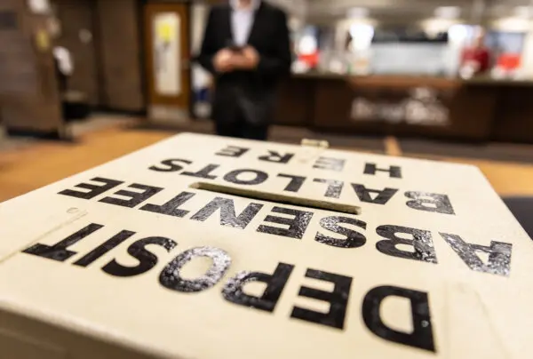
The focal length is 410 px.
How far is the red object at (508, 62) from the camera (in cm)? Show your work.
Edge pixels: (496, 61), (520, 61)
True size ≈ 31.7 cm
Apparent size = 520 - 496 = 24 px
Distance = focal length · true size / apparent size = 410 · 31.7 / 24 = 541.5 cm
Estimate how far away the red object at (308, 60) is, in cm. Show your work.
Edge pixels: (297, 58), (318, 58)
True size ≈ 31.0 cm
Apparent size = 318 - 297 = 21 px
Distance = focal length · true size / apparent size = 410 · 31.0 / 21 = 605.2 cm
